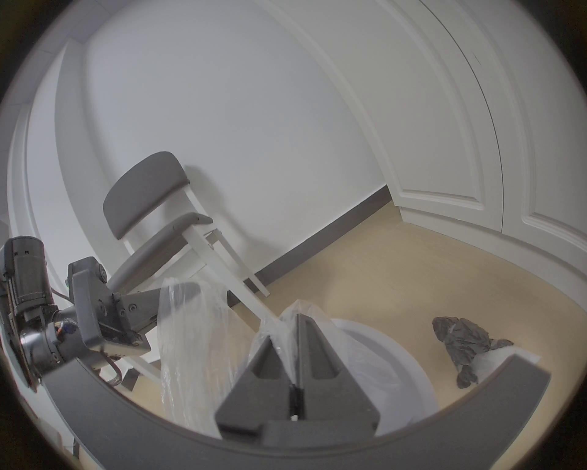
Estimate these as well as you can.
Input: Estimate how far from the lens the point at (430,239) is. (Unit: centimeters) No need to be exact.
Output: 43 cm
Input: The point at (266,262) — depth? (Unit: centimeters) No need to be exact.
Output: 75 cm
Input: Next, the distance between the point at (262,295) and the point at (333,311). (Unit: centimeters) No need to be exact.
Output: 39 cm
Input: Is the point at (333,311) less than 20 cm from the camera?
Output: no
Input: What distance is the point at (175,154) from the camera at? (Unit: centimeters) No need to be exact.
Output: 55 cm
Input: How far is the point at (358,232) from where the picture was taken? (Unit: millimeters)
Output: 726 mm
